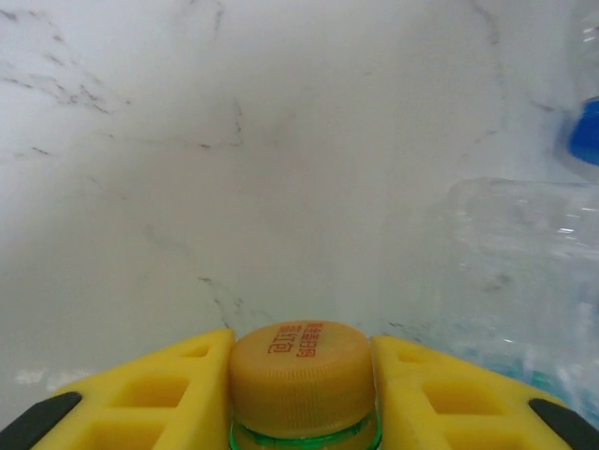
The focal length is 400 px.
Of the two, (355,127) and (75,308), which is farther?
(355,127)

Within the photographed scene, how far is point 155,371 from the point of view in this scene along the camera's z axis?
7.2 centimetres

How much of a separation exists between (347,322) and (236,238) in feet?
0.16

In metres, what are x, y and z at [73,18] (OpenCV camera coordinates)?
(-0.054, -0.049, 0.095)

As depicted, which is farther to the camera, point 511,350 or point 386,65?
point 511,350

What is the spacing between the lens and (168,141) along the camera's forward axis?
0.11m

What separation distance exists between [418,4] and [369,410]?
0.12 metres

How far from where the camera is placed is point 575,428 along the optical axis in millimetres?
56

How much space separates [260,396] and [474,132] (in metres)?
0.12

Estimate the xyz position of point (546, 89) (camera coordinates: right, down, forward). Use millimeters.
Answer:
(96, -53, 153)

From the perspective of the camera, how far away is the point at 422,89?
0.13 metres

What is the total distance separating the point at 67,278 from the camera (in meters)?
0.10

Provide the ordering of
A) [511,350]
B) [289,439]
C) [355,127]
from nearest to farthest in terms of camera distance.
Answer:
[289,439], [355,127], [511,350]

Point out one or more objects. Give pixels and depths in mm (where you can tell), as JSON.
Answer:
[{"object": "clear plastic bottle", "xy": [526, 284]}, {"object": "yellow-capped green plastic bottle", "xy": [302, 380], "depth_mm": 73}]

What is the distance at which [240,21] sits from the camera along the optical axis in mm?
109

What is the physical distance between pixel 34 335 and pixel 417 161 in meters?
0.12

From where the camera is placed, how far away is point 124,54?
9.9cm

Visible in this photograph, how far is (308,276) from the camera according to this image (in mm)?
127
